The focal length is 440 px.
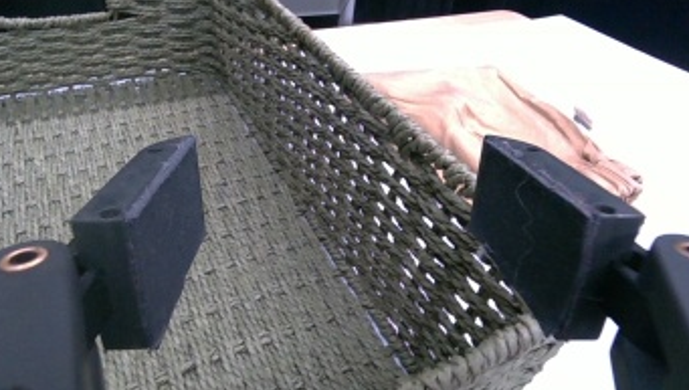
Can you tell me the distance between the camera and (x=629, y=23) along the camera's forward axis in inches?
45.65

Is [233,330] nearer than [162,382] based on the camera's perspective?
No

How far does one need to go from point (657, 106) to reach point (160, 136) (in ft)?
1.695

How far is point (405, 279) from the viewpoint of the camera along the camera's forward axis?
200 mm

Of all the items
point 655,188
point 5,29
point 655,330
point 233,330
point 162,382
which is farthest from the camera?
point 655,188

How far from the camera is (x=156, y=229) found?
81 mm

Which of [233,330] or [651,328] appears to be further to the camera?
[233,330]

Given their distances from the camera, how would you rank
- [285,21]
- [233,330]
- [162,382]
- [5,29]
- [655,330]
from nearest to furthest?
[655,330] → [162,382] → [233,330] → [285,21] → [5,29]

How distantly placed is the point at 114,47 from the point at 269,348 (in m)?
0.290

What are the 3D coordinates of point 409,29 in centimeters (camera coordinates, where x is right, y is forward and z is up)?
(9.1, 63.1, 23.7)

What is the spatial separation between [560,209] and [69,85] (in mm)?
400

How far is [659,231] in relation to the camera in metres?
0.330

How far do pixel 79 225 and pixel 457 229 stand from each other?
12.3 cm

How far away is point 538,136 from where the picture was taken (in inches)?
14.73

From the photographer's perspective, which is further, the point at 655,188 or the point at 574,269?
the point at 655,188

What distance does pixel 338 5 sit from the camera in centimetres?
182.8

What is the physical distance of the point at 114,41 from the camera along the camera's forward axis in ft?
1.148

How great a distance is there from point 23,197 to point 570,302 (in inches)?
12.10

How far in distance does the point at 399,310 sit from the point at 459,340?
4.4 cm

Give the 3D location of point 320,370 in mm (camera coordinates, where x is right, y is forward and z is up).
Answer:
(-12, 208, -84)

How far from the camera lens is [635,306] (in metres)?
0.072

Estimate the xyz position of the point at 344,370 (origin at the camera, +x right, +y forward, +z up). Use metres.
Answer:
(0.000, 0.209, -0.084)

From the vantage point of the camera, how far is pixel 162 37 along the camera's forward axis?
0.369m
